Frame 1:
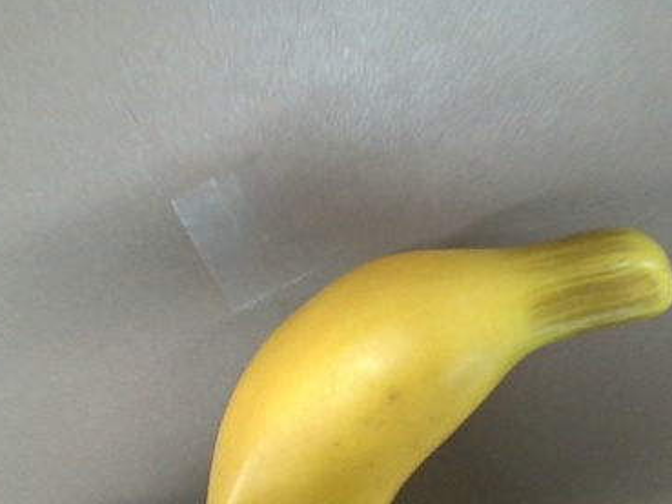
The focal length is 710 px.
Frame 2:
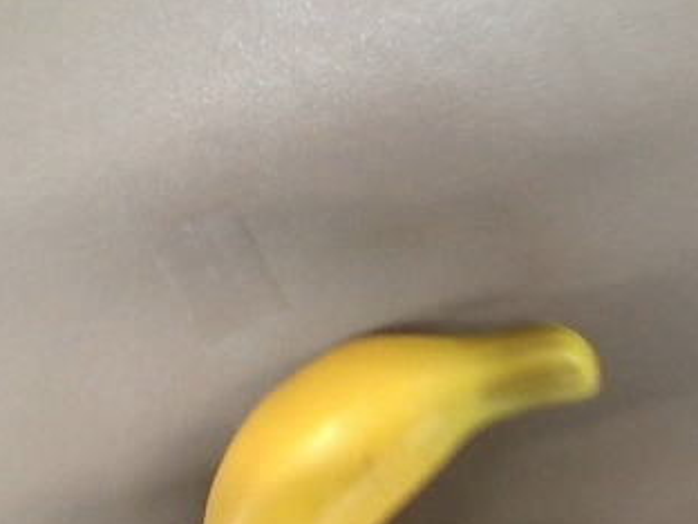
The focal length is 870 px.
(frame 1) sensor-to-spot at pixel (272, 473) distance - 129 millimeters
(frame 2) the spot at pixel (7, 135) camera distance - 204 millimeters
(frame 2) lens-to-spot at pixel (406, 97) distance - 198 millimeters
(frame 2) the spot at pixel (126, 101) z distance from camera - 201 millimeters
